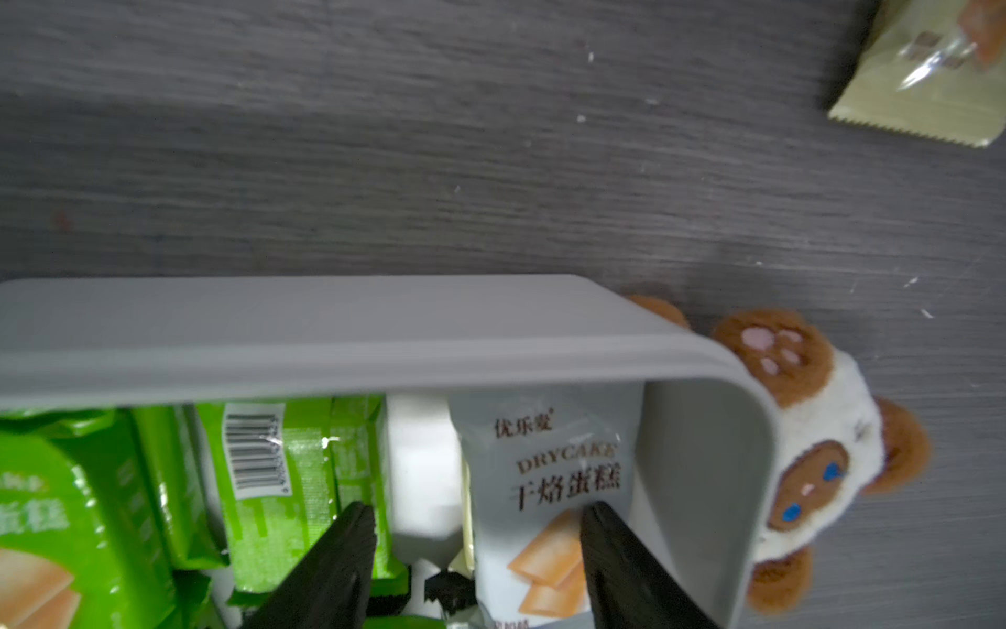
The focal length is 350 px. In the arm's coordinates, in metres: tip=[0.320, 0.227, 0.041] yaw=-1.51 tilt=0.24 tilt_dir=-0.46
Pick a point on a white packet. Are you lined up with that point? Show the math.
White packet: at (549, 480)
Where the gripper would land: (491, 517)
Error right in the image ≈ 0.014 m
Error up in the image ≈ 0.014 m
Image right, in the arm's axes = (cos(yaw), sin(yaw)) = (cos(-1.51), sin(-1.51)) = (0.061, -0.998)
Image up, in the arm's axes = (-sin(yaw), cos(yaw)) = (0.998, 0.061)
Move = error right × image right + error up × image up = 0.014 × (0.061, -0.998) + 0.014 × (0.998, 0.061) = (0.015, -0.013) m
New position = tip + move = (0.320, 0.227) + (0.015, -0.013) = (0.335, 0.214) m
Length of the move = √(0.015² + (-0.013)²) = 0.01985 m
Lined up (within 0.02 m)? 0.01985 < 0.02, so yes
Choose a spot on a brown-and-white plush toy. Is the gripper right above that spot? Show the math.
Brown-and-white plush toy: at (817, 434)
Where the gripper would land: (491, 517)
Error right in the image ≈ 0.089 m
Error up in the image ≈ 0.020 m
Image right, in the arm's axes = (cos(yaw), sin(yaw)) = (cos(-1.51), sin(-1.51)) = (0.061, -0.998)
Image up, in the arm's axes = (-sin(yaw), cos(yaw)) = (0.998, 0.061)
Move = error right × image right + error up × image up = 0.089 × (0.061, -0.998) + 0.020 × (0.998, 0.061) = (0.025, -0.088) m
New position = tip + move = (0.320, 0.227) + (0.025, -0.088) = (0.345, 0.139) m
Length of the move = √(0.025² + (-0.088)²) = 0.091 m
Lined up (within 0.02 m)? 0.091 ≥ 0.02, so no
